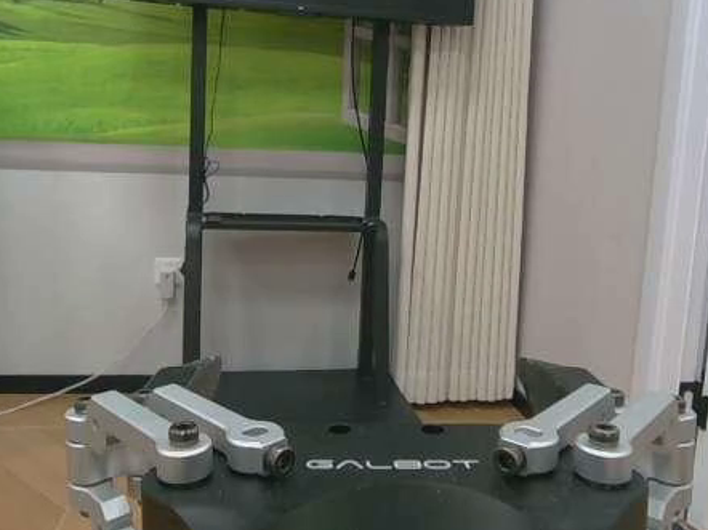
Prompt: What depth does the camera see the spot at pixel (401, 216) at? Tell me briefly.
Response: From the lens, the spot at pixel (401, 216) is about 1.99 meters away.

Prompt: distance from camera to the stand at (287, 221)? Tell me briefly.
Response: The camera is separated from the stand at (287, 221) by 1.80 meters.

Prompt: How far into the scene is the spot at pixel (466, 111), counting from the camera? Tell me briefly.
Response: From the lens, the spot at pixel (466, 111) is about 1.83 meters away.

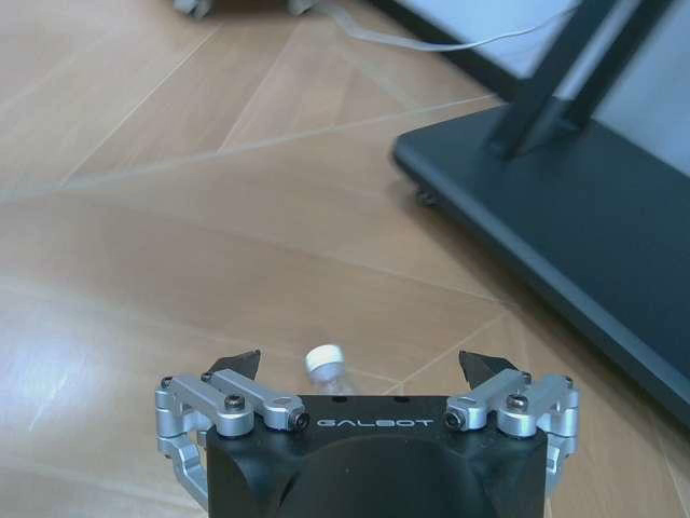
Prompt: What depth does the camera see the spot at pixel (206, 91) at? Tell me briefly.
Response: From the lens, the spot at pixel (206, 91) is about 0.69 meters away.

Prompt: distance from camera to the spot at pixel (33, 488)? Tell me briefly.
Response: The camera is separated from the spot at pixel (33, 488) by 0.30 meters.

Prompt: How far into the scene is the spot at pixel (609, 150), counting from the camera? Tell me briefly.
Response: From the lens, the spot at pixel (609, 150) is about 0.66 meters away.

